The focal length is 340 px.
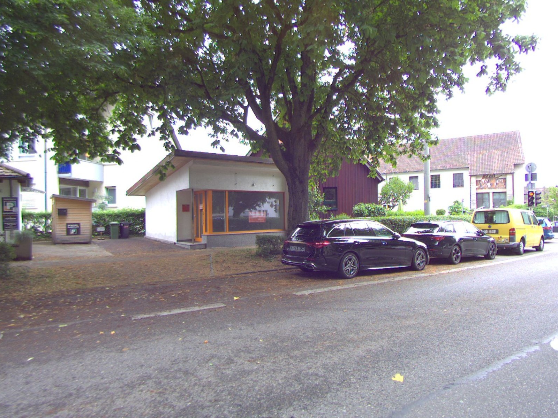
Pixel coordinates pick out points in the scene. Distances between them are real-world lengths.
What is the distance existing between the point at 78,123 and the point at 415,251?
36.2 ft

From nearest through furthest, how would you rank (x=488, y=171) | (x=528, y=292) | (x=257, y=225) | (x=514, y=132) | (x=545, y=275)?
(x=528, y=292), (x=545, y=275), (x=257, y=225), (x=488, y=171), (x=514, y=132)

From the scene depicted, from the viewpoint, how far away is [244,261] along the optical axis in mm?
10084

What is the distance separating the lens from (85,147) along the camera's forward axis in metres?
11.2

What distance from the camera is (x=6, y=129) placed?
934cm

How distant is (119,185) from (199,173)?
34.0 feet

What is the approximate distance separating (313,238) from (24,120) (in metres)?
7.69

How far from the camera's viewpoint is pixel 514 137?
54186 mm

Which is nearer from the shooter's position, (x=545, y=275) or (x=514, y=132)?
(x=545, y=275)

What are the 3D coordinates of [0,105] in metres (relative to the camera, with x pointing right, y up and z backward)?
(-7.49, 2.67, -9.06)

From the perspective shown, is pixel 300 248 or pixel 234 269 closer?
pixel 300 248

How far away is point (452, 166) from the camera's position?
55030 mm

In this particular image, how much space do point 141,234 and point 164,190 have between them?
5006 millimetres

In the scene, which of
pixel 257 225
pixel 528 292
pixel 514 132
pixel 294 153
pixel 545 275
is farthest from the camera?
pixel 514 132

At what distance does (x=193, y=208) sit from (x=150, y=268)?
23.1ft

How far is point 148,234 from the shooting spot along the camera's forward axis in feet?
63.0

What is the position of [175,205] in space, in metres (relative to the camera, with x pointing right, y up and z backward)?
(-4.82, 0.17, -15.89)

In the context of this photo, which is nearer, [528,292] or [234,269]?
[528,292]

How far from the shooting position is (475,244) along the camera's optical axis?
42.1 ft

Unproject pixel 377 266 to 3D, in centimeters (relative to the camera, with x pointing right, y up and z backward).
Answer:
(289, -165, -1019)

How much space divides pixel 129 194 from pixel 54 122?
44.3ft

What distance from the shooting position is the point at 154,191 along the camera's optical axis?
59.8 ft

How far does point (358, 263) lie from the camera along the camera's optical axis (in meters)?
8.77
